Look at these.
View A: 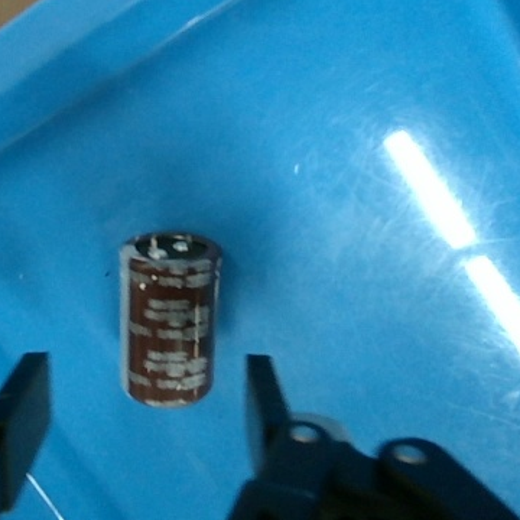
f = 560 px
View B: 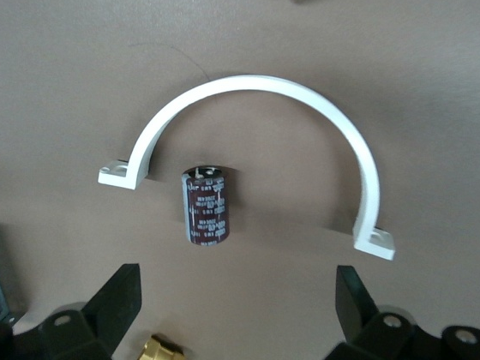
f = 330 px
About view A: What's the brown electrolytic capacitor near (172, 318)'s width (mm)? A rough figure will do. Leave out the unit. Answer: 25
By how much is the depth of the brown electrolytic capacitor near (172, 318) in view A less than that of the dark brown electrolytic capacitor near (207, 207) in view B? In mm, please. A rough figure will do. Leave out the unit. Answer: 59
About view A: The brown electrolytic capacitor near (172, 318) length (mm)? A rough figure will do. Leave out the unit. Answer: 49
